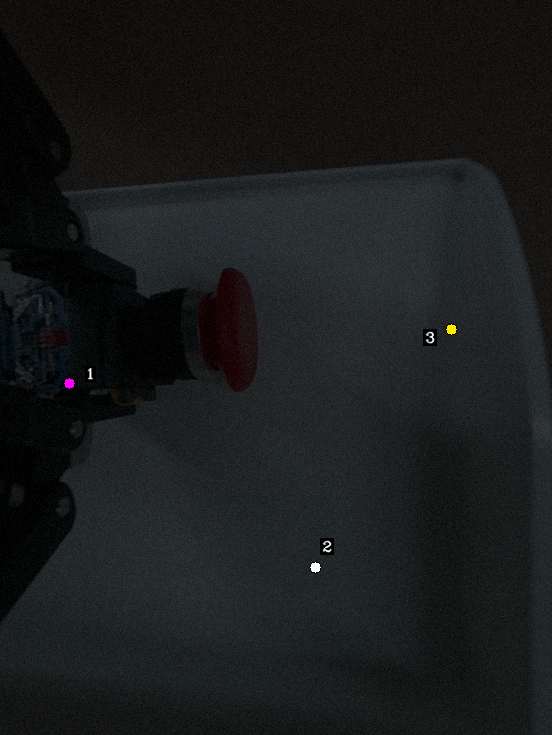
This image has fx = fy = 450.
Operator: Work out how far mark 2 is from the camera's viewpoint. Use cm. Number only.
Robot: 17.7
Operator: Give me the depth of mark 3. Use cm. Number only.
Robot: 16.0
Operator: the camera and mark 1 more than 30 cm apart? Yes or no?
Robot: No
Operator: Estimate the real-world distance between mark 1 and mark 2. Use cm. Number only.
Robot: 11.6
